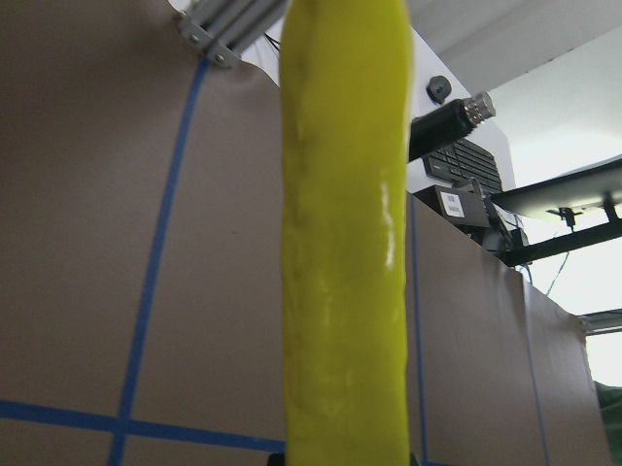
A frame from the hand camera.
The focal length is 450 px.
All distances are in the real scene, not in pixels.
Input: From the spot at (456, 88), how far is the spot at (205, 90)?
Output: My estimate is 109.6 centimetres.
Input: Which is closer to the camera if you compare the spot at (243, 410) and the spot at (205, 90)?
Output: That's the spot at (243, 410).
Input: Could you estimate how far the spot at (515, 295) is from the camera?
Output: Close to 94.8 centimetres.
Input: Which sits further from the lens, the spot at (28, 296) or the spot at (547, 427)?
Output: The spot at (547, 427) is deeper.
Input: How far are the spot at (547, 427) and the spot at (515, 295) from each other?
Output: ~26.0 centimetres
Input: Looking at this photo, what's the depth of the spot at (456, 88)?
Output: Roughly 137.8 centimetres from the viewpoint.
